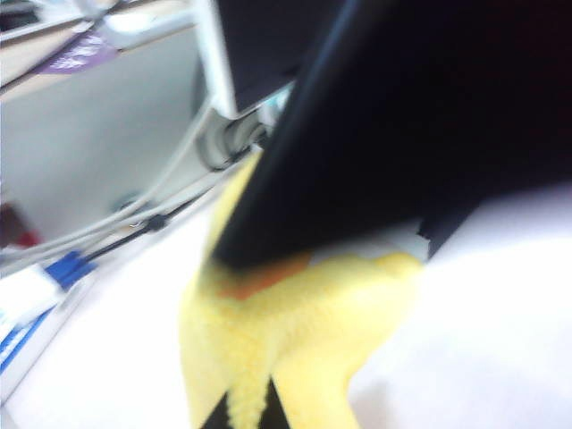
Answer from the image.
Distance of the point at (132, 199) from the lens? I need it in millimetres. 440 millimetres.
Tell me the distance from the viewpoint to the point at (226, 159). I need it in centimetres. 48 centimetres.
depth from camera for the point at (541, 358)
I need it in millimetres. 312 millimetres.
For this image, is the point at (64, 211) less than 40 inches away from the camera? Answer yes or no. Yes.
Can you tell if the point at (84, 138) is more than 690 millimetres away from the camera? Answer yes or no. No.
